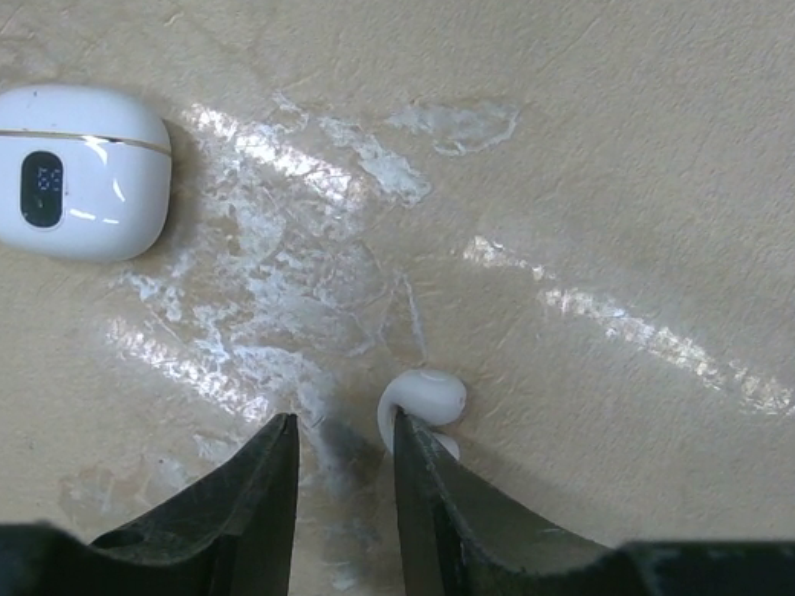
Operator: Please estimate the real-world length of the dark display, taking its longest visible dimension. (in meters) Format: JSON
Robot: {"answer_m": 0.018}
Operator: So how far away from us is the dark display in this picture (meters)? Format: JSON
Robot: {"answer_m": 0.151}
